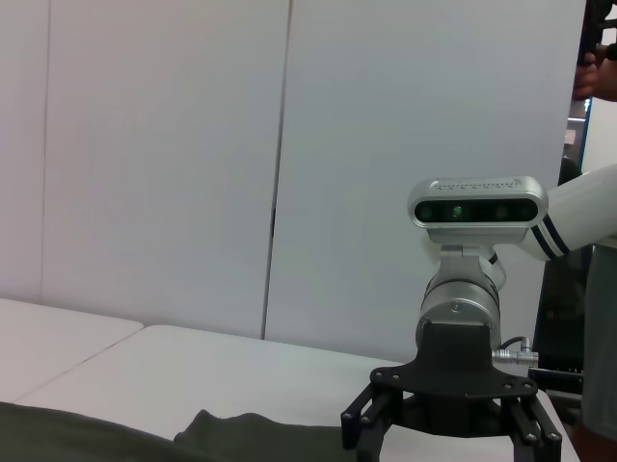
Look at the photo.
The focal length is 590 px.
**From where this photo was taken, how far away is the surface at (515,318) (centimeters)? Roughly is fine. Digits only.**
85

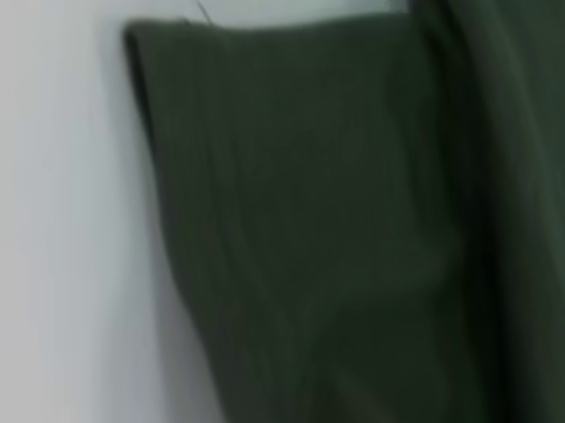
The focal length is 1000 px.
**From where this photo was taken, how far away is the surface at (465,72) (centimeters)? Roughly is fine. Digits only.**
26

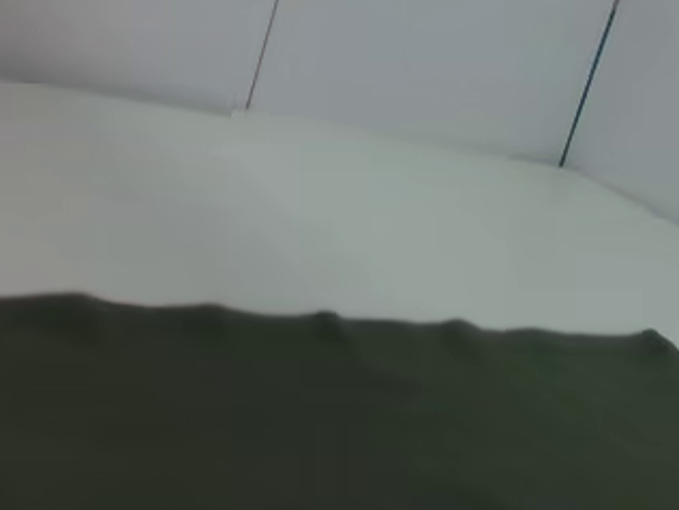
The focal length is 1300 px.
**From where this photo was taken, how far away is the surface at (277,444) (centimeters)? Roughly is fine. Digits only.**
52

